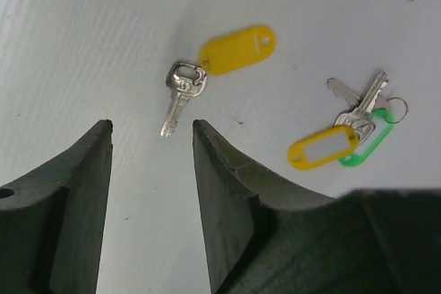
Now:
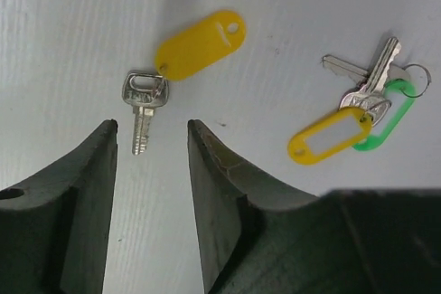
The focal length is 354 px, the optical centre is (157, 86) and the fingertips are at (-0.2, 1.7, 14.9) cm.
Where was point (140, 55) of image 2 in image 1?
[188, 49]
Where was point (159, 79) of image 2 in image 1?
[200, 72]
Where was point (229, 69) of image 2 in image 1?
[256, 75]
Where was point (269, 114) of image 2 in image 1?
[279, 120]
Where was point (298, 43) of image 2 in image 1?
[312, 64]
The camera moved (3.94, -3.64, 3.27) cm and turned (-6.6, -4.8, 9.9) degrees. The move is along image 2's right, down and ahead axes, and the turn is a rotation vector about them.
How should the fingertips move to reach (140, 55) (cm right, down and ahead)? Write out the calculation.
Same point in image 1: (188, 49)
Lens distortion: small
With the camera's turn undone = (188, 49) rotated by (6.6, 4.8, -9.9) degrees = (208, -1)
Shift in x = 208 - 140 = 68 px
Pixels from centre = 208 - 157 = 51 px
Depth = (focal length · move right - pixels from centre · move ahead) / shift = (354 · 3.94 - 51 · 3.27) / 68 = (1394.76 - 166.77) / 68 = 1227.99 / 68 = 18.1 cm
Right of the camera = (x - centre x) · depth / focal length = (140 - 157) · 18.1 / 354 = -0.9 cm
Down from the camera = (y - centre y) · depth / focal length = (55 - 86) · 18.1 / 354 = -1.6 cm
From the fingertips = (right, down, depth) - fingertips = (-0.9, -1.6, 18.1) - (-0.2, 1.7, 14.9) = (-0.7, -3.3, 3.2) cm
Between the fingers? no
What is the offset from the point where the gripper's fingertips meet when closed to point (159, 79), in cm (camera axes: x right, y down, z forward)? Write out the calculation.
Same point in image 1: (200, 72)
Lens distortion: small
With the camera's turn undone = (200, 72) rotated by (6.6, 4.8, -9.9) degrees = (224, 20)
Shift in x = 224 - 159 = 65 px
Pixels from centre = 224 - 157 = 67 px
Depth = (focal length · move right - pixels from centre · move ahead) / shift = (354 · 3.94 - 67 · 3.27) / 65 = (1394.76 - 219.09) / 65 = 1175.67 / 65 = 18.1 cm
Right of the camera = (x - centre x) · depth / focal length = (159 - 157) · 18.1 / 354 = 0.1 cm
Down from the camera = (y - centre y) · depth / focal length = (79 - 86) · 18.1 / 354 = -0.4 cm
From the fingertips = (right, down, depth) - fingertips = (0.1, -0.4, 18.1) - (-0.2, 1.7, 14.9) = (0.3, -2.1, 3.2) cm
Between the fingers? no
